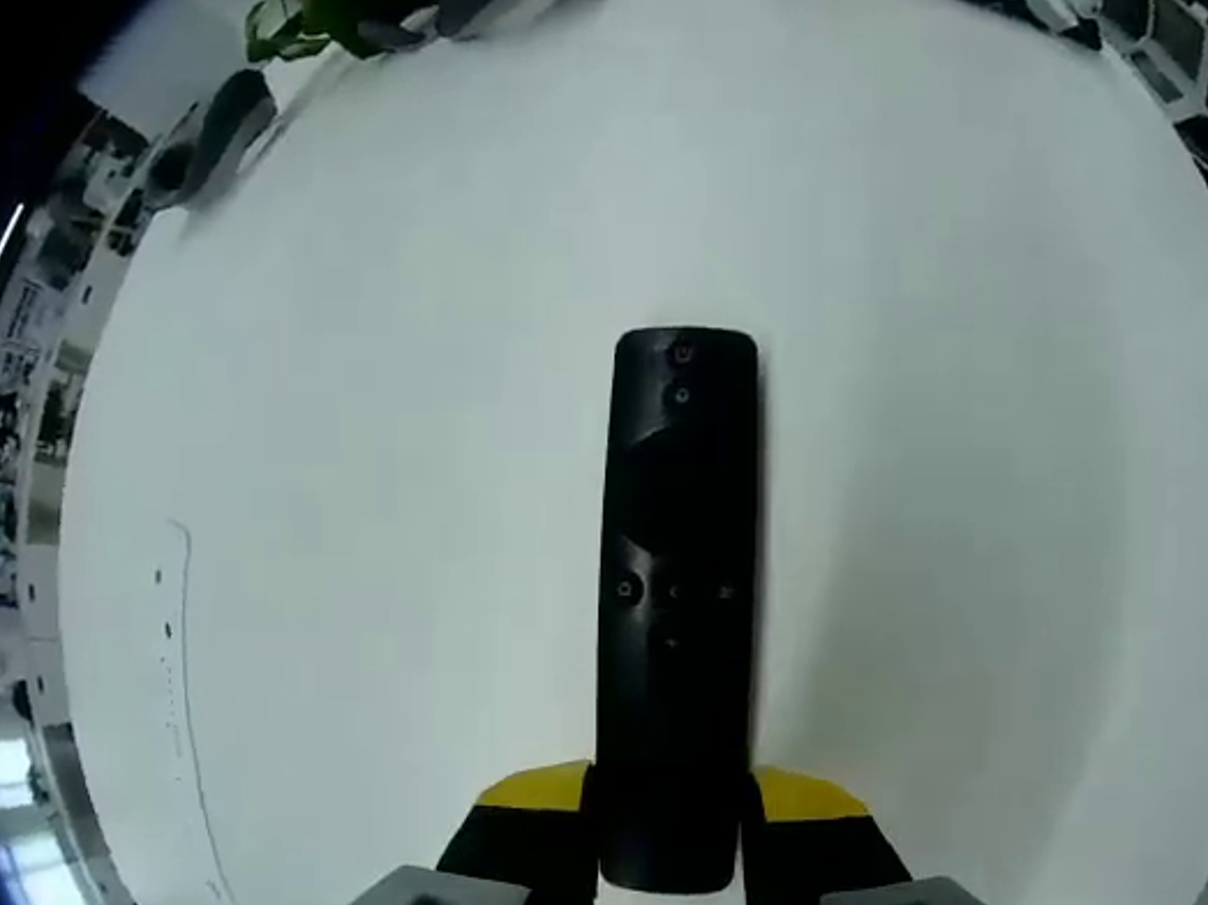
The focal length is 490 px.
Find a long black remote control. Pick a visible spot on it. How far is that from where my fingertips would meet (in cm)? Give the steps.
Where the fingertips would meet: pixel (667, 710), depth ~ 12.4 cm
Long black remote control: pixel (668, 790), depth ~ 10.1 cm
Ahead = object depth - fingertip depth = 10.1 - 12.4 = -2.3 cm
Right of the fingertips ~ 0.1 cm
Down from the fingertips ~ 1.2 cm
Total distance = sqrt(ahead**2 + right**2 + down**2) = sqrt((-2.3)**2 + 0.1**2 + 1.2**2) = 2.6 cm
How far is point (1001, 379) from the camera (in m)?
0.12
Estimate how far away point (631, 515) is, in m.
0.11
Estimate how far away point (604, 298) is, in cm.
13.9
